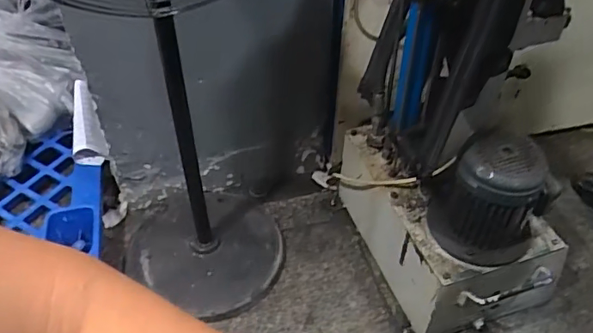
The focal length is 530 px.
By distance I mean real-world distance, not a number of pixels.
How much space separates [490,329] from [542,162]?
0.483 meters

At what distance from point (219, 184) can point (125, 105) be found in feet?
1.213

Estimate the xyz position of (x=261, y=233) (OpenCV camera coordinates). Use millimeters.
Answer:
(-92, 177, 1413)

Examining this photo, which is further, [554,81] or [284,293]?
[554,81]

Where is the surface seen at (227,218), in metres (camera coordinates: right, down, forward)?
(-0.191, 0.144, 1.468)

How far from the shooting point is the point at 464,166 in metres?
1.031

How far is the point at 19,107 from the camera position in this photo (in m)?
1.508

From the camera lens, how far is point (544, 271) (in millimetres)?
1121

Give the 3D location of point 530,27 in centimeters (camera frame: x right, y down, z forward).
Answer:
(43.7, -25.9, 99.3)

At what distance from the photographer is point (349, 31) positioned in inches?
46.37

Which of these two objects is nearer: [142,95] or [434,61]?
[434,61]

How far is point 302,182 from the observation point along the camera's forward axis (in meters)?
1.582

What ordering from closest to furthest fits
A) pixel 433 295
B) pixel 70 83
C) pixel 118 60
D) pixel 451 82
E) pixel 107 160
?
pixel 451 82 < pixel 433 295 < pixel 118 60 < pixel 107 160 < pixel 70 83

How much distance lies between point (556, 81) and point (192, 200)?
1.113m

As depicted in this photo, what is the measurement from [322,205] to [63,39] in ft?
3.046

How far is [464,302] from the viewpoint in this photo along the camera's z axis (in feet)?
3.747

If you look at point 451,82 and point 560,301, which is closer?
point 451,82

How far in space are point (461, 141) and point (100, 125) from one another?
0.893 m

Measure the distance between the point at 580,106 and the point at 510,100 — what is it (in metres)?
0.219

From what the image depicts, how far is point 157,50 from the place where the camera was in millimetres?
1148

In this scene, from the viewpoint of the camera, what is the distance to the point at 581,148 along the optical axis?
167.7cm

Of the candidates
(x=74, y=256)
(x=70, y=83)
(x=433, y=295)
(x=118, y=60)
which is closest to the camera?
(x=74, y=256)

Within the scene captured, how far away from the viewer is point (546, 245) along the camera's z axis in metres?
1.125
